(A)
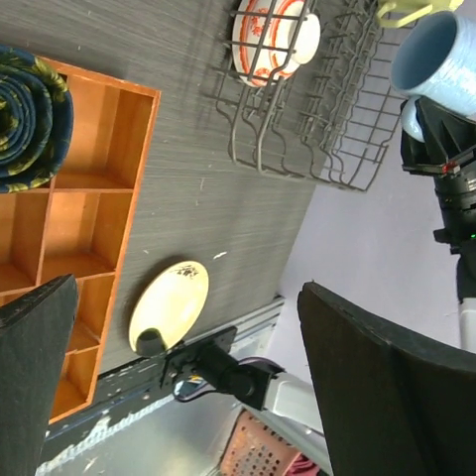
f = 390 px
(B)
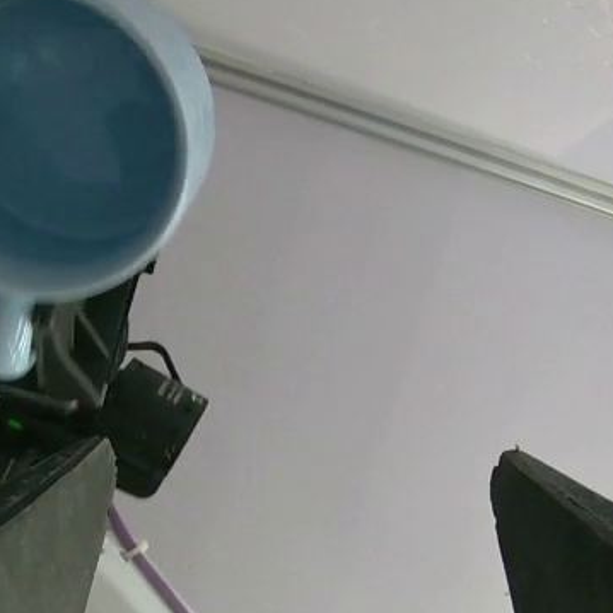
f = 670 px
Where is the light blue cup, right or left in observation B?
left
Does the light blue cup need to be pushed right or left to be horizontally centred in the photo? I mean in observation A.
left
